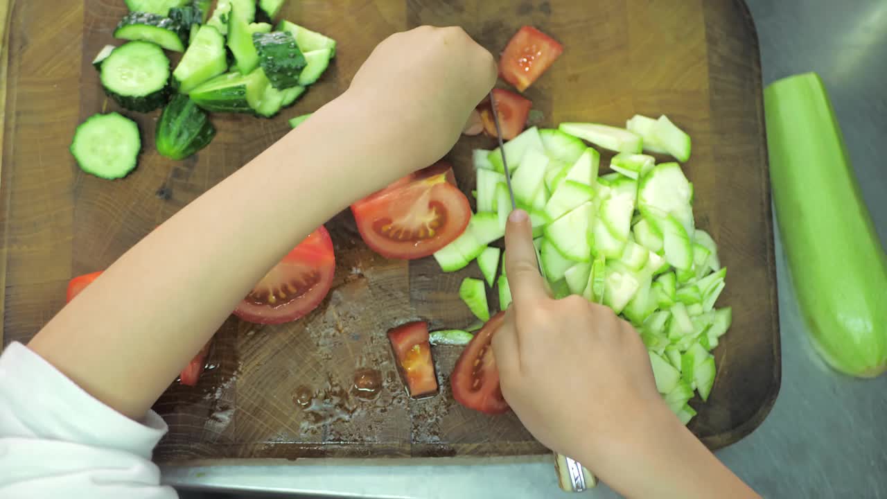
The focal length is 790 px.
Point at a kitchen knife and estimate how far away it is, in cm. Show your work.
Pixel: (564, 464)
Opposite edges: (490, 95), (578, 489)
Size in the image = √((578 − 490)² + (489 − 95)²) = 404 px
Physical size ≈ 21.6 cm
Depth = focal length × physical size ÷ size in the image = 790 × 21.6 ÷ 404 = 42.2 cm
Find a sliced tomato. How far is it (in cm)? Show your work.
Pixel: (414, 214)
Opposite edges: (360, 234), (464, 195)
Size in the image = √((464 − 360)² + (234 − 195)²) = 111 px
Physical size ≈ 6.5 cm
Depth = focal length × physical size ÷ size in the image = 790 × 6.5 ÷ 111 = 46.3 cm
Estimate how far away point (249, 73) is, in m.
0.470
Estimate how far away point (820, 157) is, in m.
0.475
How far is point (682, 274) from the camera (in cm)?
46.7
